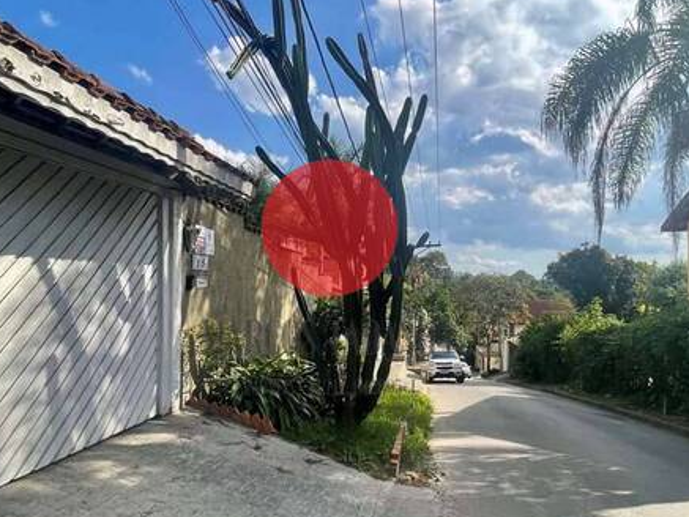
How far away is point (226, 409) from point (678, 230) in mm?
23759

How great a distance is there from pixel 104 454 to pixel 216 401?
232 cm

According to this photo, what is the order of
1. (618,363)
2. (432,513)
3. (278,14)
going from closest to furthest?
(432,513)
(278,14)
(618,363)

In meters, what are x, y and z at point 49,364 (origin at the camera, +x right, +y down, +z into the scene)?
(-2.37, 0.85, 4.90)

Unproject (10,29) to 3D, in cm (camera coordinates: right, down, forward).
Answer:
(-190, -130, 355)

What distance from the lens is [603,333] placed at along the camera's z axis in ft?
62.6

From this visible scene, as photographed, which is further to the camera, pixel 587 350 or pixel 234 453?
pixel 587 350

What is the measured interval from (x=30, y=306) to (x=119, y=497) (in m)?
1.60

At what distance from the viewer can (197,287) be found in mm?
7885

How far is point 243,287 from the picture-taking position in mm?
10037

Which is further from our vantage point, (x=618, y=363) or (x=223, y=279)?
(x=618, y=363)

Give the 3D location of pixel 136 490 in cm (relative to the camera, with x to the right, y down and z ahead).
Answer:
(-158, 176, 459)

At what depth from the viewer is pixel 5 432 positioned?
14.2ft

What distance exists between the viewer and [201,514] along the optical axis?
4.42 meters

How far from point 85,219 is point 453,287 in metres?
53.1

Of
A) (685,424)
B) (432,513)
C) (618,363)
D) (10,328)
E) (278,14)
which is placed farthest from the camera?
(618,363)

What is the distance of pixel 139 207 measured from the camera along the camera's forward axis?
659 cm

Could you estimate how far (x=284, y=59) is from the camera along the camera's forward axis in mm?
7178

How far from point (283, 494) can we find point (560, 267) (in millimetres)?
57648

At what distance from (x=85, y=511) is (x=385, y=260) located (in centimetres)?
490

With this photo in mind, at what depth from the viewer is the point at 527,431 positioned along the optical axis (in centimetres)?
1065

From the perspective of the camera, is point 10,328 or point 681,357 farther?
point 681,357

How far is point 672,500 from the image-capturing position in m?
6.20
